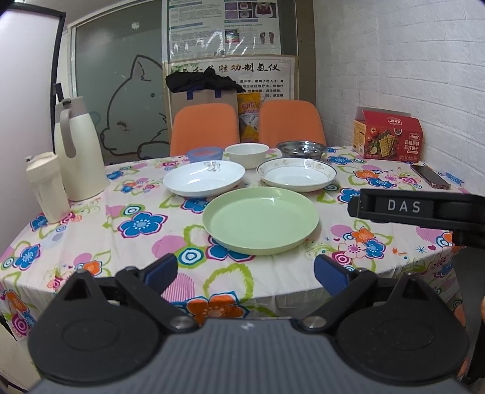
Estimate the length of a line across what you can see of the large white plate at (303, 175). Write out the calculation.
Real size ≈ 16.9 cm
Opposite edges: (257, 171), (334, 178)
Size in the image = √((334 − 257)² + (178 − 171)²) = 77 px
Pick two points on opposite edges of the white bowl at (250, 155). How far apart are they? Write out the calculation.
Real size ≈ 9.2 cm
Opposite edges: (228, 155), (265, 155)
Size in the image = 265 − 228 = 37 px
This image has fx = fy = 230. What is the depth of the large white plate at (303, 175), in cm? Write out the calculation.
Distance from the camera = focal length × real size / size in the image = 230 × 16.9 / 77 = 50.5 cm
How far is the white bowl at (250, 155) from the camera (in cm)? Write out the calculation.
Distance from the camera = focal length × real size / size in the image = 230 × 9.2 / 37 = 57.2 cm
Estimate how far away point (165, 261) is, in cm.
12.1
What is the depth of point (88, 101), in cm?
134.3
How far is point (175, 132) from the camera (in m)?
1.085
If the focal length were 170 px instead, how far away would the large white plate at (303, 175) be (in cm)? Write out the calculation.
Distance from the camera = focal length × real size / size in the image = 170 × 16.9 / 77 = 37.3 cm
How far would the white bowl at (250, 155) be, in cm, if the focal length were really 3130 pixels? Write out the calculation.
Distance from the camera = focal length × real size / size in the image = 3130 × 9.2 / 37 = 778.3 cm
